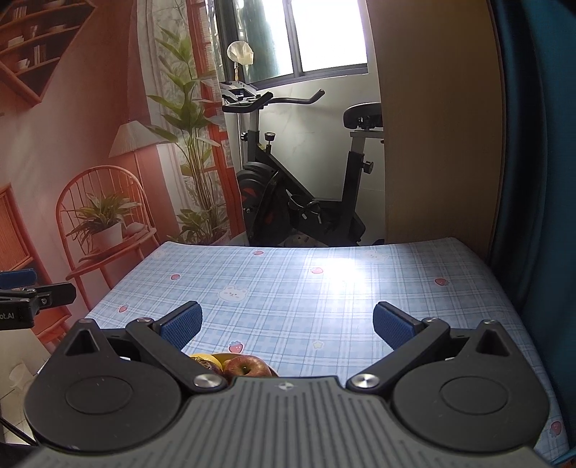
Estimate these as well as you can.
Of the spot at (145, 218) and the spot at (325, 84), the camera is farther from the spot at (325, 84).
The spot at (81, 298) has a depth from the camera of 84.1 centimeters.
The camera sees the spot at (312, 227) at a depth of 132.7 centimeters.
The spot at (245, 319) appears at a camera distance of 47.1 centimeters.
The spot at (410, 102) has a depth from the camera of 52.7 centimeters.
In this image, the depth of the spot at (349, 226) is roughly 118.9 centimeters.
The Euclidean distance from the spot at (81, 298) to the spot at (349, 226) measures 120.5 centimeters.
